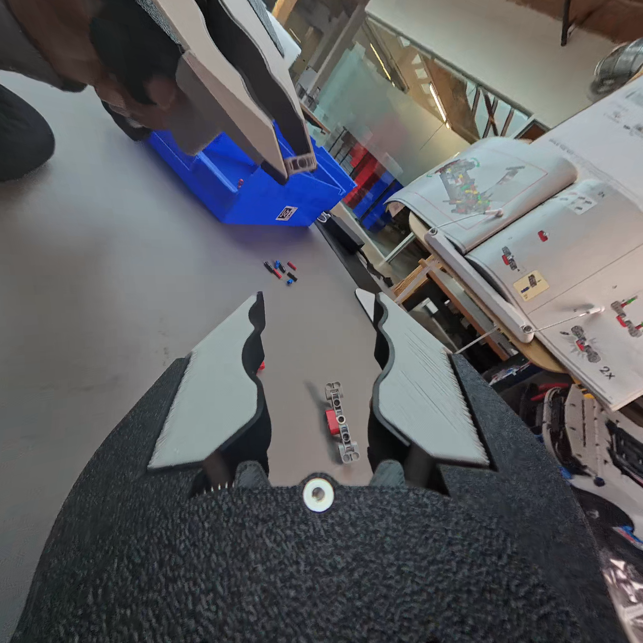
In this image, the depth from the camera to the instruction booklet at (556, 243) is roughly 358 mm.
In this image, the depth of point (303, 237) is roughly 520 mm.
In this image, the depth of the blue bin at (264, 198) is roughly 362 mm.
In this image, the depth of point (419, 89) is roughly 4204 mm.
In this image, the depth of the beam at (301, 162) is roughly 158 mm.
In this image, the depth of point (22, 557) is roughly 101 mm.
